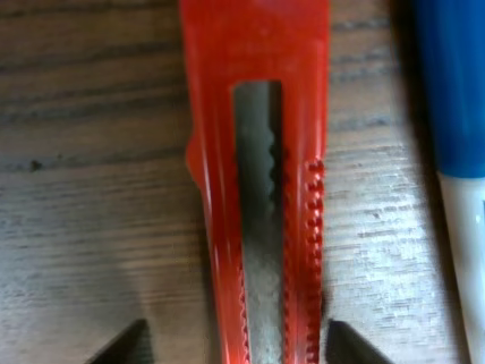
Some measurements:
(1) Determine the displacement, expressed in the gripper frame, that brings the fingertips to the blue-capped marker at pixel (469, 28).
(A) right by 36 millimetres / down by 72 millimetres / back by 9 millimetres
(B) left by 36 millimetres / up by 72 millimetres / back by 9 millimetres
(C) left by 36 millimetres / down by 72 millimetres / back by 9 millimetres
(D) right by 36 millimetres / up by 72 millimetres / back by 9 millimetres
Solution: D
